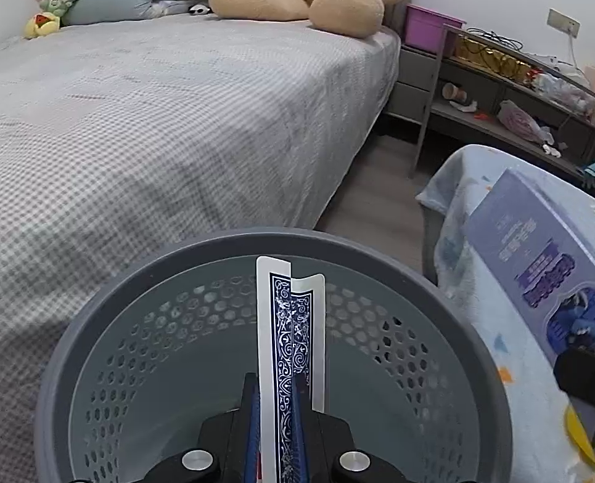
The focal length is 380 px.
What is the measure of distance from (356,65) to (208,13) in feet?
2.645

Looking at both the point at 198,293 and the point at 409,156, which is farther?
the point at 409,156

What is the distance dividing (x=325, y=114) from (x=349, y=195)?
0.553 metres

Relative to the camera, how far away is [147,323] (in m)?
0.251

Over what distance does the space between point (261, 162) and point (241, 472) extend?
0.417 metres

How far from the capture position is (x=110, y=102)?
354mm

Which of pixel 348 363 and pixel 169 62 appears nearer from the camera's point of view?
pixel 348 363

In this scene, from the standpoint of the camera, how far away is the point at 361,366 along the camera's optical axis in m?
0.305

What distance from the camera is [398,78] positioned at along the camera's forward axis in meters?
1.486

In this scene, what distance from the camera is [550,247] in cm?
13.6

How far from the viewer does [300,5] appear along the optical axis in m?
1.219

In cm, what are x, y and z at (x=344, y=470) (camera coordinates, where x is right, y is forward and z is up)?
(1.1, 6.9, -4.8)

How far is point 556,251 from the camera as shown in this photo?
133 millimetres

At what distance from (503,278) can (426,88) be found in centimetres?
154.2

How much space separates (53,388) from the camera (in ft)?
0.523

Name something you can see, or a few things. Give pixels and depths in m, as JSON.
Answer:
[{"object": "bed", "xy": [98, 126], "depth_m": 0.301}]

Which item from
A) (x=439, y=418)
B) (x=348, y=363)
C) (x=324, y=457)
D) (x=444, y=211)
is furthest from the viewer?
(x=444, y=211)

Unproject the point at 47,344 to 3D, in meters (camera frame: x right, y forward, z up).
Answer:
(-0.164, 0.203, -0.062)
